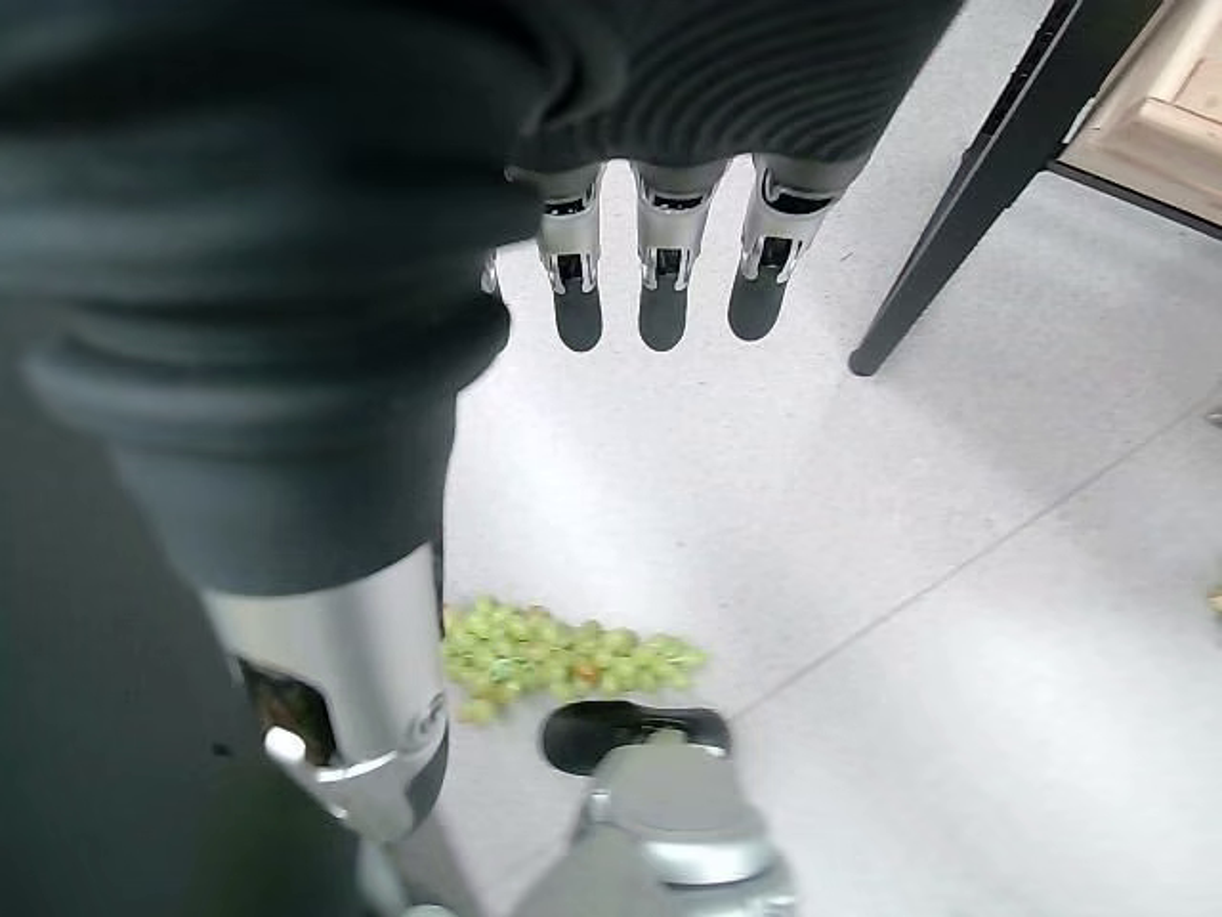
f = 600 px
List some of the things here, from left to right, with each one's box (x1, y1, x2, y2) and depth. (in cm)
1. green grape bunch: [441, 596, 706, 724], 60.4 cm
2. black metal rack: [850, 0, 1222, 376], 27.5 cm

